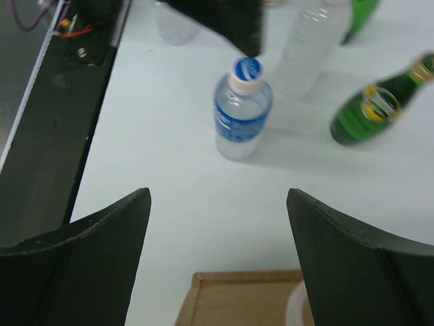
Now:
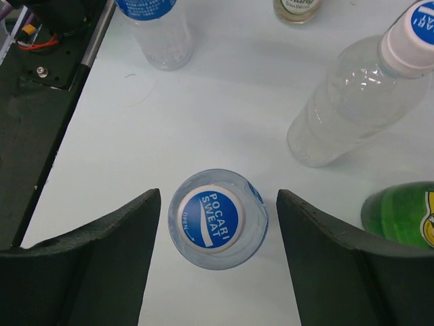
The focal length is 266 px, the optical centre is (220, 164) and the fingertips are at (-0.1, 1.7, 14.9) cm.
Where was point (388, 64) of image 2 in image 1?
[327, 2]
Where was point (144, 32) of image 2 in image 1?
[165, 12]
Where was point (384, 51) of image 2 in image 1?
out of view
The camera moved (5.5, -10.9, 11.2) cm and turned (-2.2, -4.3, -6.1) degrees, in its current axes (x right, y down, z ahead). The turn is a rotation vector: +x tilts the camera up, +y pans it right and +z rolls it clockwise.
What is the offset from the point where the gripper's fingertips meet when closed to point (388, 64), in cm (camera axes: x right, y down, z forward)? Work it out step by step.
In image 1: (327, 2)
Lens distortion: small
Without the rotation = (327, 2) rotated by (2.2, 4.3, 6.1) degrees = (372, -4)
Shift in y = -4 - 64 = -68 px
Pixels from centre = -4 - 164 = -168 px
Depth = (focal length × move down - pixels from centre × move ahead) / shift = (266 × (-10.9) - (-168) × 11.2) / (-68) = (-2899.4 - (-1881.6)) / (-68) = -1017.8 / (-68) = 15.0 cm
Right of the camera = (x - centre x) × depth / focal length = (388 - 220) × 15.0 / 266 = 9.5 cm
Down from the camera = (y - centre y) × depth / focal length = (64 - 164) × 15.0 / 266 = -5.6 cm
Offset = (right, down, depth) - fingertips = (9.5, -5.6, 15.0) - (-0.1, 1.7, 14.9) = (9.6, -7.3, 0.1) cm
Between the fingers? no
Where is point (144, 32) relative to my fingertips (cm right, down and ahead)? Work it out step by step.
In image 1: (165, 12)
Lens distortion: small
Without the rotation = (165, 12) rotated by (2.2, 4.3, 6.1) degrees = (202, -4)
Shift in x = 202 - 144 = 58 px
Pixels from centre = 202 - 220 = -18 px
Depth = (focal length × move right - pixels from centre × move ahead) / shift = (266 × 5.5 - (-18) × 11.2) / 58 = (1463 - (-201.6)) / 58 = 1664.6 / 58 = 28.7 cm
Right of the camera = (x - centre x) × depth / focal length = (144 - 220) × 28.7 / 266 = -8.2 cm
Down from the camera = (y - centre y) × depth / focal length = (32 - 164) × 28.7 / 266 = -14.2 cm
Offset = (right, down, depth) - fingertips = (-8.2, -14.2, 28.7) - (-0.1, 1.7, 14.9) = (-8.1, -15.9, 13.8) cm
Between the fingers? no
